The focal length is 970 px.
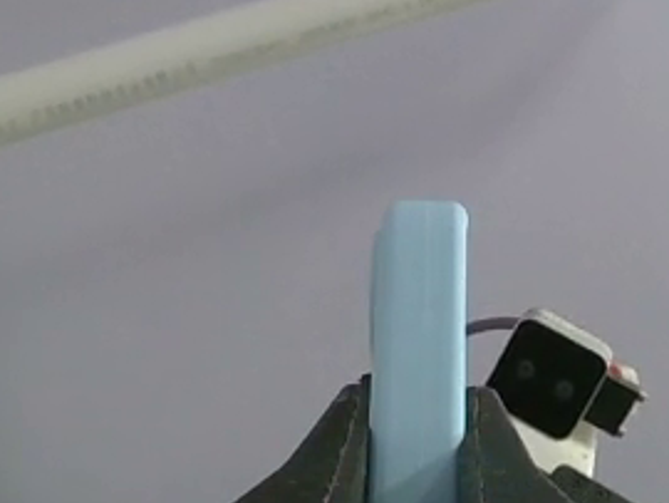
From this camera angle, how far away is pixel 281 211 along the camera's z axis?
0.81 meters

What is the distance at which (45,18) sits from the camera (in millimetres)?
805

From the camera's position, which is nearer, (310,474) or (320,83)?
(310,474)

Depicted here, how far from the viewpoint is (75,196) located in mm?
813

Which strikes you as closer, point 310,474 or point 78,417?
point 310,474

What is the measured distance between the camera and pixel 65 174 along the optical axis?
2.665ft

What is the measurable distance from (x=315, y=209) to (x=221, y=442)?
0.21 meters

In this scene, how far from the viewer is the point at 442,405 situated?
12.2cm

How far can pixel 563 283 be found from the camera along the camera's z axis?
2.634 feet

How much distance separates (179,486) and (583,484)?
1.711ft

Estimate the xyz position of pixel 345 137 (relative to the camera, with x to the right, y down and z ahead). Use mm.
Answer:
(11, -93, 804)

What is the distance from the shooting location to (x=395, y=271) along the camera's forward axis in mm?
131

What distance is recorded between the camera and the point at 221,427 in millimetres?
818

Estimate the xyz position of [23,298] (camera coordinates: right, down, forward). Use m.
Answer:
(-0.246, 0.039, 0.817)

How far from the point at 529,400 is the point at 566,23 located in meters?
0.49

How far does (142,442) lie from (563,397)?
512 millimetres

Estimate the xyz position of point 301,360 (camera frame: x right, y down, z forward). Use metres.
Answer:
(-0.026, 0.091, 0.814)

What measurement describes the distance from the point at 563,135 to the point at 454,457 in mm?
721

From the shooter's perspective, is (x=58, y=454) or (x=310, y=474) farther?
(x=58, y=454)

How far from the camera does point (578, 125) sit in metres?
0.80

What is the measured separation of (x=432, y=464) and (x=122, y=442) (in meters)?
0.74
